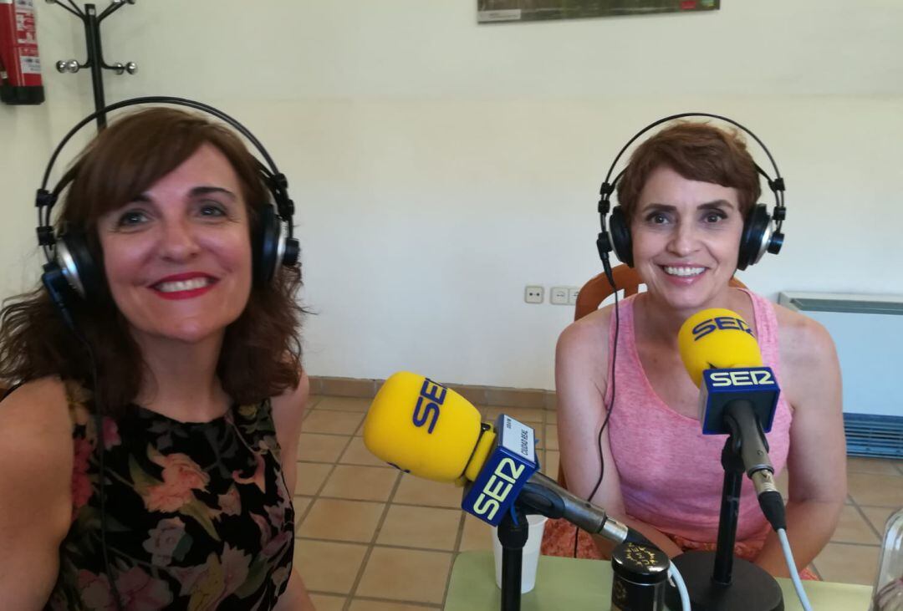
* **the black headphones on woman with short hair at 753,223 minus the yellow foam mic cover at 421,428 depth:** 12.0 inches
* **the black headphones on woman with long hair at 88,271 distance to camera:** 28.6 inches
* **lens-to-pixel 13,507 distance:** 25.5 inches
